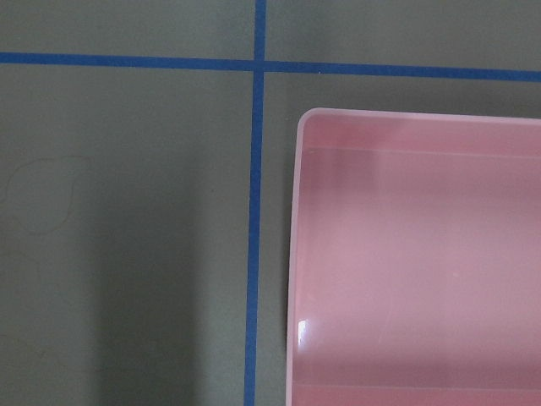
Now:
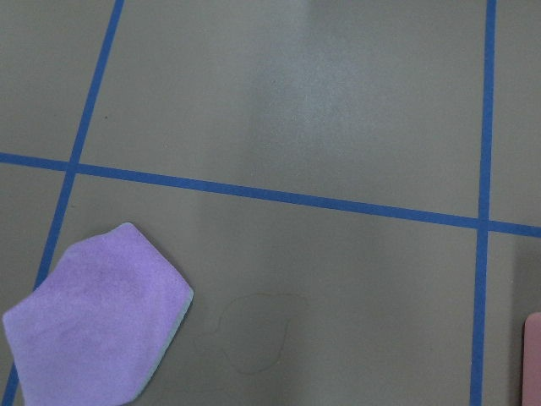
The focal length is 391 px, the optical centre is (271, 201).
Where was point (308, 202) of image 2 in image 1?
[82, 62]
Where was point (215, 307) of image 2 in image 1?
[0, 177]
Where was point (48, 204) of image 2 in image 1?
out of view
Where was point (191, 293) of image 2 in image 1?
out of view
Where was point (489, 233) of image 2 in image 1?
[265, 73]
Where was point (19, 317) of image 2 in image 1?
out of view
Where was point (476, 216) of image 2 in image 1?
[252, 57]
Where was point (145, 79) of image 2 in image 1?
out of view
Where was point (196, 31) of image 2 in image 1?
out of view
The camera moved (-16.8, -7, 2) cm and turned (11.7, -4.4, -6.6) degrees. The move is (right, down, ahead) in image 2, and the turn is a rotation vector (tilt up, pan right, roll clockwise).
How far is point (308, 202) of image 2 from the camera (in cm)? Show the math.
Match in image 1: (82, 62)
Lens distortion: small
Corrected for the turn = (82, 62) rotated by (-11.7, 4.4, 6.6) degrees = (138, 133)
Parallax in x = 138 − 308 = -170 px
Pixels from centre = 138 − 271 = -133 px
Depth = (focal length × move right − pixels from centre × move ahead) / parallax = (391 × (-16.8) − (-133) × 2) / (-170) = (-6568.8 − (-266)) / (-170) = -6302.8 / (-170) = 37.1 cm
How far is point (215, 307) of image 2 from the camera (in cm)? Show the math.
Match in image 1: (0, 177)
Lens distortion: small
Corrected for the turn = (0, 177) rotated by (-11.7, 4.4, 6.6) degrees = (42, 228)
Parallax in x = 42 − 215 = -173 px
Pixels from centre = 42 − 271 = -229 px
Depth = (focal length × move right − pixels from centre × move ahead) / parallax = (391 × (-16.8) − (-229) × 2) / (-173) = (-6568.8 − (-458)) / (-173) = -6110.8 / (-173) = 35.3 cm
